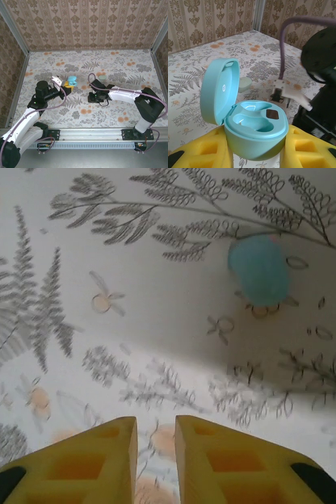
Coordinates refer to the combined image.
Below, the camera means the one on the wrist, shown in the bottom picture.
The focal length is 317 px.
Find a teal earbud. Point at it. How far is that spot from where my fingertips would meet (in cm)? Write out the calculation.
Where the fingertips would meet: pixel (156, 430), depth ≈ 9.3 cm
Teal earbud: pixel (259, 270), depth ≈ 9.4 cm
Ahead = object depth - fingertip depth = 9.4 - 9.3 = 0.1 cm
Right of the fingertips ≈ 3.1 cm
Down from the fingertips ≈ -4.8 cm
Straight-line distance = √(ahead² + right² + down²) = √(0.1² + 3.1² + (-4.8)²) = 5.7 cm
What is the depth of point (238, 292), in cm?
10.7
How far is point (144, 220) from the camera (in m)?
0.116
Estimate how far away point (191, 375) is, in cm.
12.2
